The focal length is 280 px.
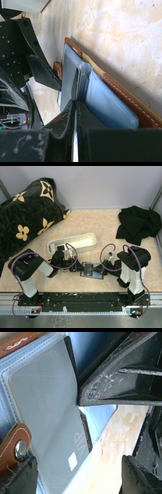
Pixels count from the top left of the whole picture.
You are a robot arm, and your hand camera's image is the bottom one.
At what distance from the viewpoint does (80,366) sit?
188 millimetres

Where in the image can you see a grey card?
(47, 408)

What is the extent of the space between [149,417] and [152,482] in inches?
11.29

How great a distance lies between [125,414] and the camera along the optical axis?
302mm

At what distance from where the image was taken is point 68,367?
0.17m

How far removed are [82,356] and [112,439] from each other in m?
0.11

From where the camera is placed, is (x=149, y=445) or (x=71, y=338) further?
(x=149, y=445)

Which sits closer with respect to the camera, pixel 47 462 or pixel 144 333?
pixel 47 462

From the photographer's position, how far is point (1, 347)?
132mm

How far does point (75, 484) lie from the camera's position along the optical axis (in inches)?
8.18

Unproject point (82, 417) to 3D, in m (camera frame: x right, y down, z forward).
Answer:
(0.000, 0.003, 0.190)

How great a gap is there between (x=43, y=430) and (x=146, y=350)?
99 mm

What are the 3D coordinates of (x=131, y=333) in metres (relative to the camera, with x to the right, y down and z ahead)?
(0.034, -0.054, 0.192)

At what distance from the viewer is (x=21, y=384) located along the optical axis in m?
0.14

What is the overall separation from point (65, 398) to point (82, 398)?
0.01 meters

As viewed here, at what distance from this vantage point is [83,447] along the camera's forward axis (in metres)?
0.19

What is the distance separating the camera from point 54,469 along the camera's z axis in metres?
0.16

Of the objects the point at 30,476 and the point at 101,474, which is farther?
the point at 101,474
